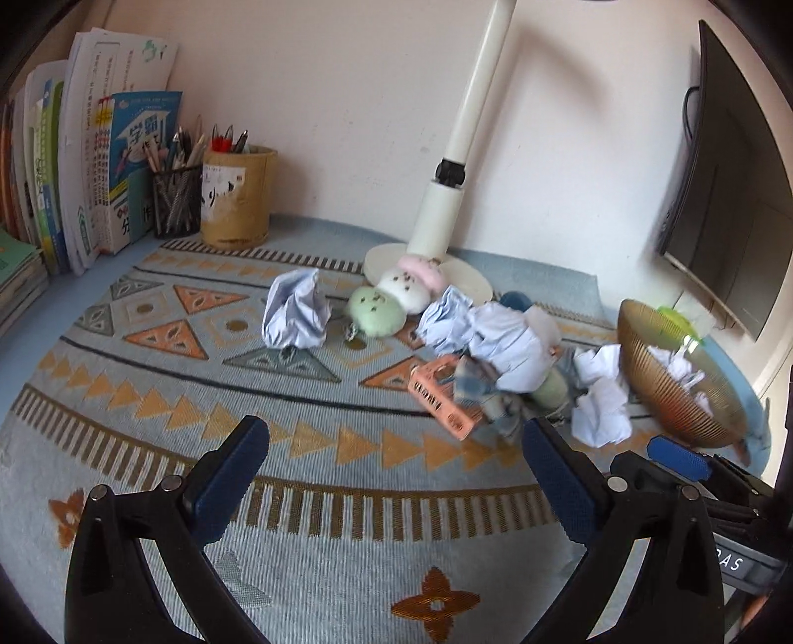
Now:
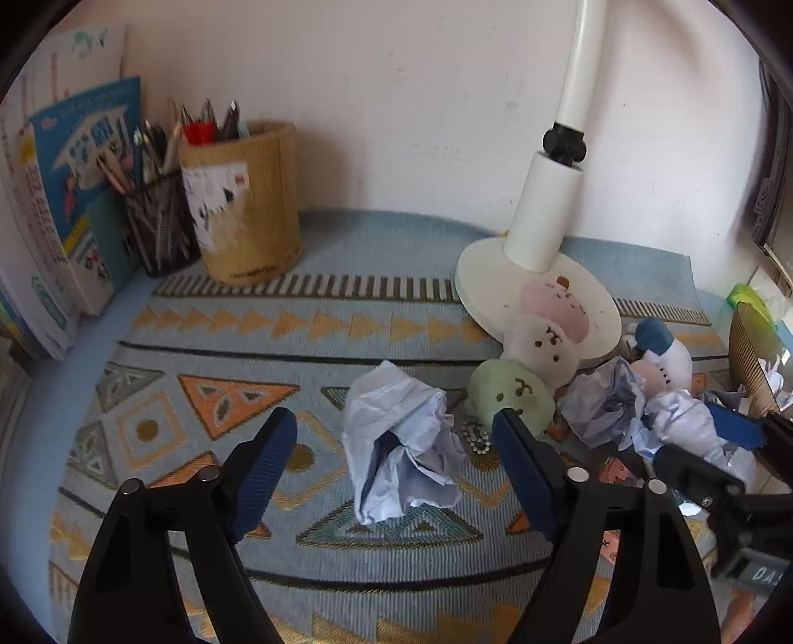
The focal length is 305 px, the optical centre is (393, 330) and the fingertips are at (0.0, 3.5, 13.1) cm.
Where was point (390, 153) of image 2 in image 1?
[337, 180]
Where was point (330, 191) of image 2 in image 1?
[293, 203]
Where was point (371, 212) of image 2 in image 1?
[319, 220]
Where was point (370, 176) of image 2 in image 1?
[322, 194]
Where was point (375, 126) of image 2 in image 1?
[330, 160]
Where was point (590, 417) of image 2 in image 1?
[429, 324]
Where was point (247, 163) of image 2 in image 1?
[245, 168]
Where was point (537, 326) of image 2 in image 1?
[398, 270]
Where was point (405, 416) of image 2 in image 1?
[296, 278]
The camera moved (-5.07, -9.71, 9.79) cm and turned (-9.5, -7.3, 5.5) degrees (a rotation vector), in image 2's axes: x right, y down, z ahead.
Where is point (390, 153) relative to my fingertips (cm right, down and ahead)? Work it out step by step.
In image 1: (337, 180)
Lens distortion: too large to triangulate
Estimated depth ≈ 25.0 cm
Right of the camera ≈ -0.3 cm
Down from the camera ≈ -16.6 cm
From the fingertips = (right, down, depth) - fingertips = (-0.3, -16.6, 25.0) - (0.0, 3.5, 13.1) = (-0.3, -20.1, 11.9) cm
Between the fingers? no
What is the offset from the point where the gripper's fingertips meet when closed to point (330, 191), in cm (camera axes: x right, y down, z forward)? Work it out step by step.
In image 1: (293, 203)
Lens distortion: too large to triangulate
Estimated depth ≈ 27.7 cm
Right of the camera ≈ -6.2 cm
Down from the camera ≈ -13.8 cm
From the fingertips = (right, down, depth) - fingertips = (-6.2, -13.8, 27.7) - (0.0, 3.5, 13.1) = (-6.2, -17.3, 14.6) cm
Between the fingers? no
